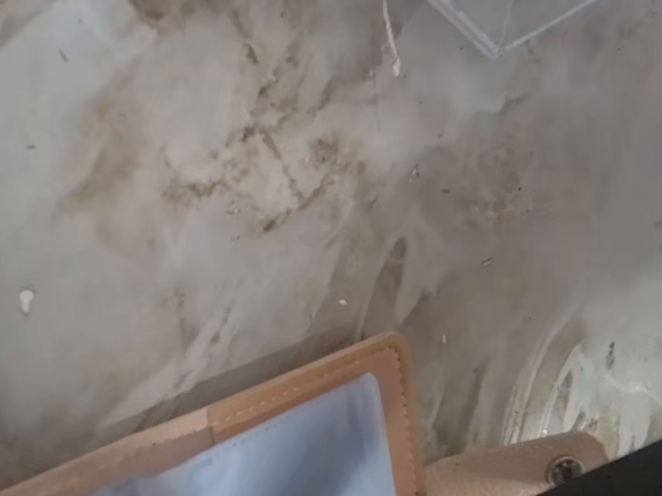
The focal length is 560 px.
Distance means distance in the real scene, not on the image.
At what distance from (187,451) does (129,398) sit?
0.016 meters

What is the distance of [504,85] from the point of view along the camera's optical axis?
18.7cm

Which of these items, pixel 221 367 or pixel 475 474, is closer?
pixel 221 367

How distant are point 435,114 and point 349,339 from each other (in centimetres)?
6.3

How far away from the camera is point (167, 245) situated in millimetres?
111

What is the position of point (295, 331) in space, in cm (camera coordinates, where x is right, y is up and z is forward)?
(-0.9, -1.9, 13.1)

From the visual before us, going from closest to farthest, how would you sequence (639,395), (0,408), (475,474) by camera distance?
(0,408) < (475,474) < (639,395)

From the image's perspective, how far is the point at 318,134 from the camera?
139 millimetres

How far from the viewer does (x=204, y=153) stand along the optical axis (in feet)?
0.387

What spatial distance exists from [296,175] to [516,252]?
0.087 meters

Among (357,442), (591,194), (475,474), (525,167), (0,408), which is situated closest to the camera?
(0,408)

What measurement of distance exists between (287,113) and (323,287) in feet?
0.125

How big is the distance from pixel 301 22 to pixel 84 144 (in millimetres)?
59

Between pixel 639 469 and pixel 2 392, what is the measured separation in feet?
0.379

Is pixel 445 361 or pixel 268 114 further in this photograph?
pixel 445 361

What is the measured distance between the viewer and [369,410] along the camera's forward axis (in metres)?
0.134

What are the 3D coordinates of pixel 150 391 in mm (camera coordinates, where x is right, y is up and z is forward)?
(-36, -27, 106)

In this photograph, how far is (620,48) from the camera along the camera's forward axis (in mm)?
234

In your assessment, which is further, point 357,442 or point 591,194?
point 591,194

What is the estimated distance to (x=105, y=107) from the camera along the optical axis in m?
0.105

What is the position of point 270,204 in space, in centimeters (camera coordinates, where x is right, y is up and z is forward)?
(-1.4, 0.8, 12.8)

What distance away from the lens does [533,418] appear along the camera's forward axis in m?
0.194

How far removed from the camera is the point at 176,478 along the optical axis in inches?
4.03
